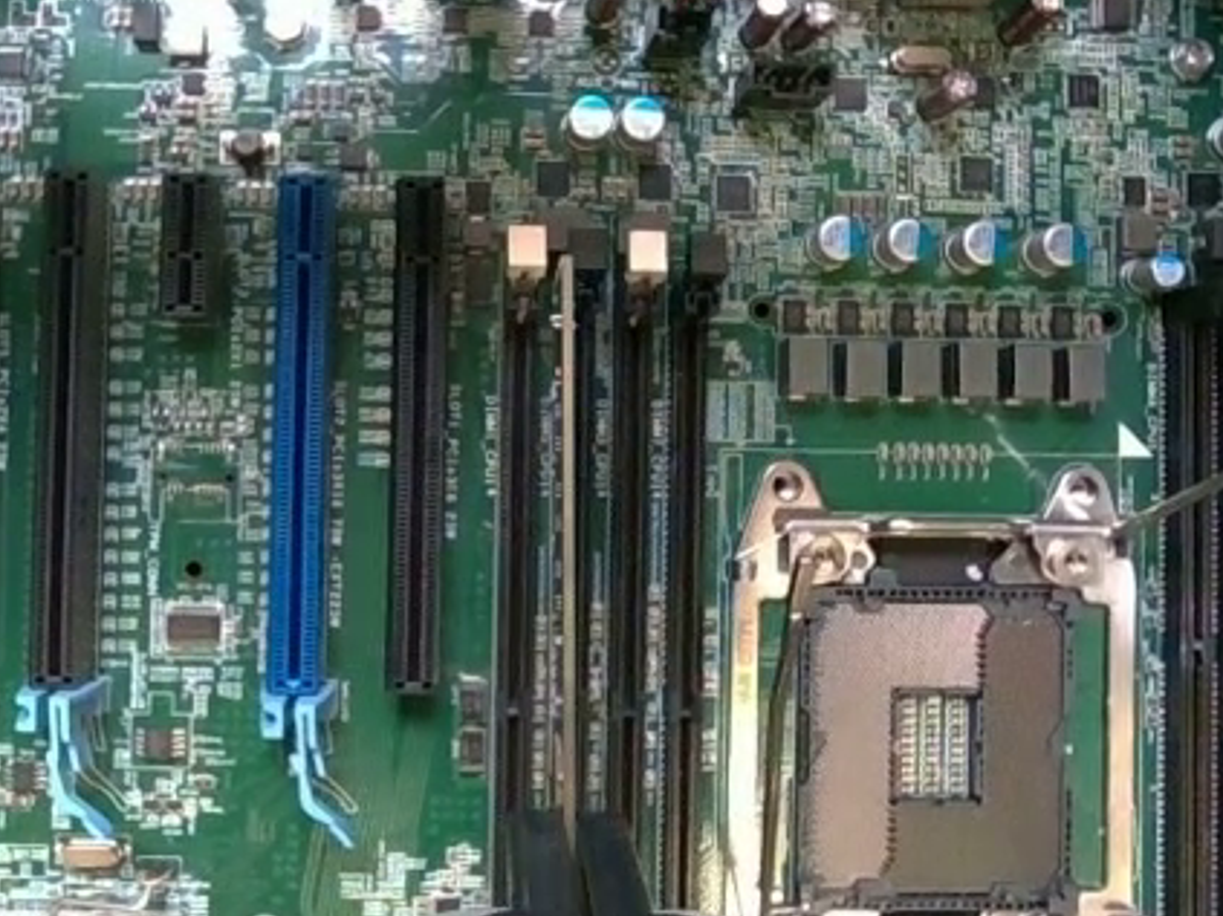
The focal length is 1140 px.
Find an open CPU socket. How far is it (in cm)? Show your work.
Location: (943, 726)
Endpoints: (727, 716), (1134, 724)
Size in pixels = √((1134 - 727)² + (724 - 716)²) = 407 px
True size ≈ 7.7 cm
Depth = focal length × true size / size in pixels = 1140 × 7.7 / 407 = 21.6 cm
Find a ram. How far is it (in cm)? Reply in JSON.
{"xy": [568, 553], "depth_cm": 20.3}
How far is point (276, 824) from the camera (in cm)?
20.3
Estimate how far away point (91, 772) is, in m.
0.203
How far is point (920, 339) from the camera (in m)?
0.207
